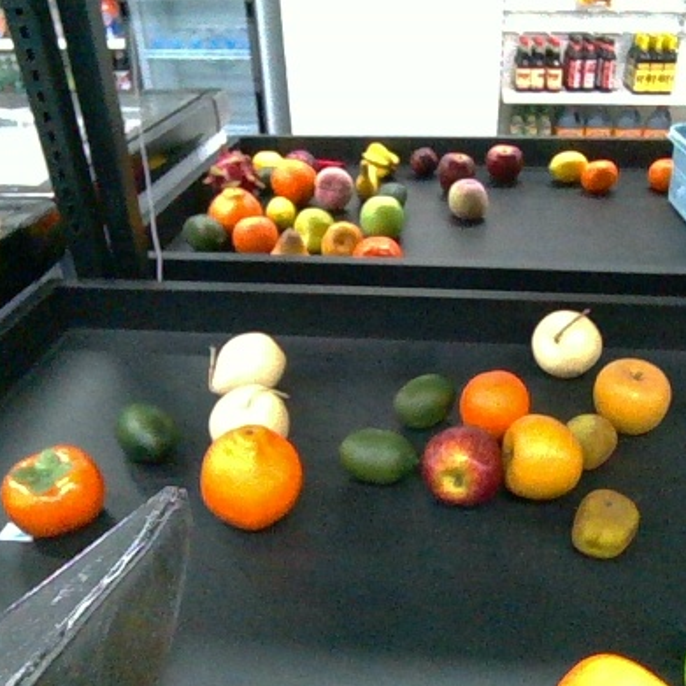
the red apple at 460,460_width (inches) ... 3.1
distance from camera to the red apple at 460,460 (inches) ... 26.6
